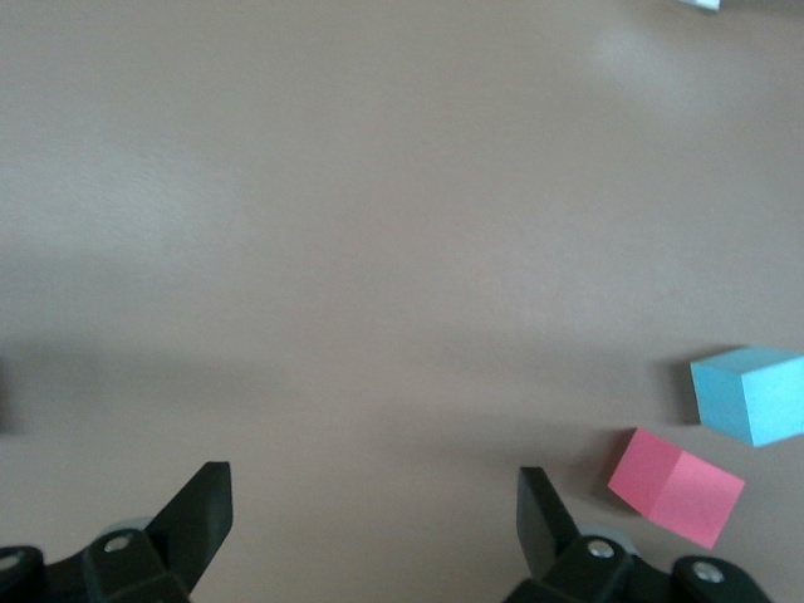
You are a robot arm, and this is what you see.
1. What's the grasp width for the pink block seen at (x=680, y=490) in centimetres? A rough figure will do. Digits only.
6
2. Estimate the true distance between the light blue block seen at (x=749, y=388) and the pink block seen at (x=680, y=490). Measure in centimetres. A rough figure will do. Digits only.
9
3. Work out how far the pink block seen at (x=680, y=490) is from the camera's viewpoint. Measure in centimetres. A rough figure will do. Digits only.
37
